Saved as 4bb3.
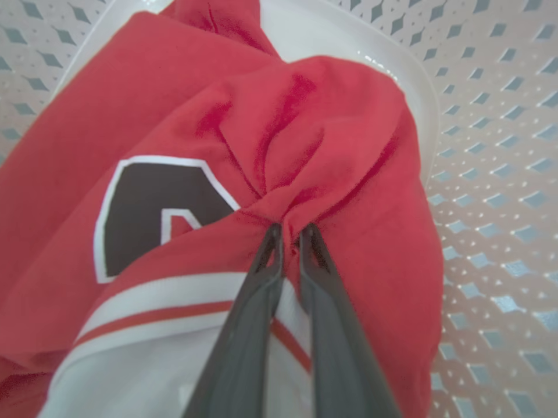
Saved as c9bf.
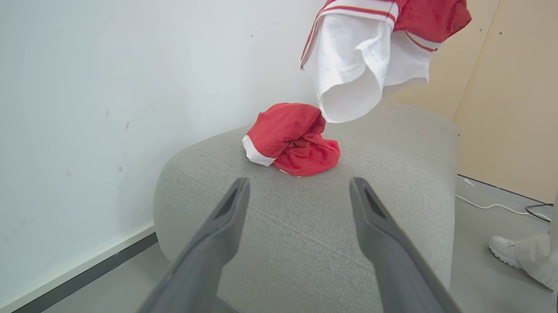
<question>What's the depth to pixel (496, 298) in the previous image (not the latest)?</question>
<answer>approx. 86 mm</answer>
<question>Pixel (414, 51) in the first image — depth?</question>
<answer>approx. 140 mm</answer>
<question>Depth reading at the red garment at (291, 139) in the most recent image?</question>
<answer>approx. 442 mm</answer>
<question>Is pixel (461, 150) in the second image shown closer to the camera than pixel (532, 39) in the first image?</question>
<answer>nope</answer>
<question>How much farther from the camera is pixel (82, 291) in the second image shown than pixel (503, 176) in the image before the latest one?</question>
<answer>457 mm</answer>
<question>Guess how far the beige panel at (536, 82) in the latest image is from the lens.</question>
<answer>approx. 1068 mm</answer>
